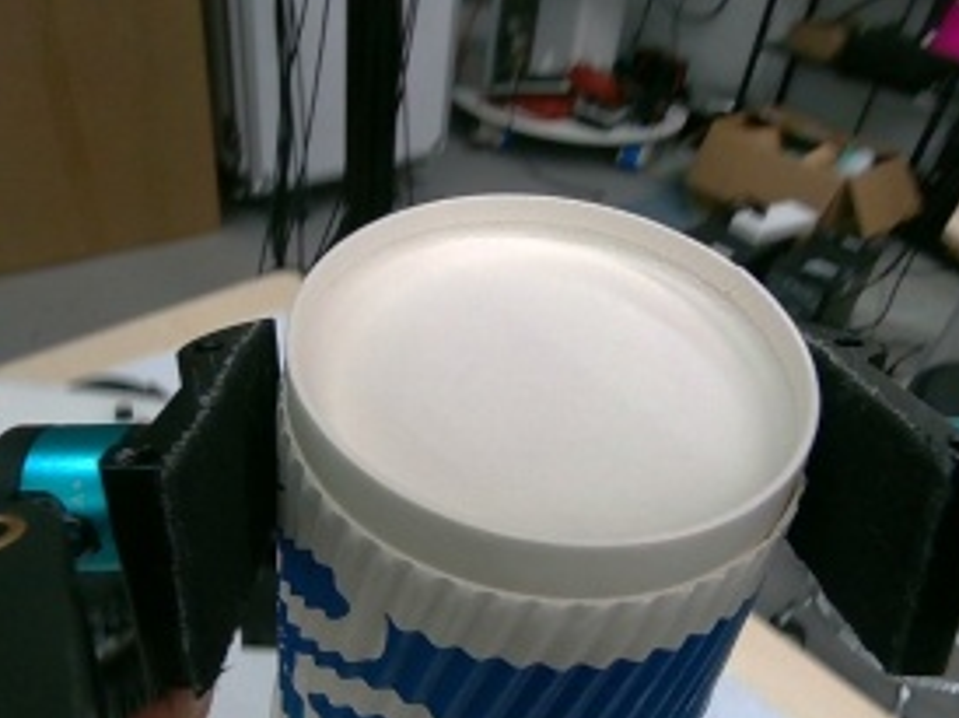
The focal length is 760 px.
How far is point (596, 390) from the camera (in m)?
0.090
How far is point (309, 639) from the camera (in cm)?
9.2
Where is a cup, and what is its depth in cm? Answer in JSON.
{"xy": [547, 418], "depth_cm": 8.5}
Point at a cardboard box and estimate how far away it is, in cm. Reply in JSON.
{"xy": [771, 159], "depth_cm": 246.1}
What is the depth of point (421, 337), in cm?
9.1
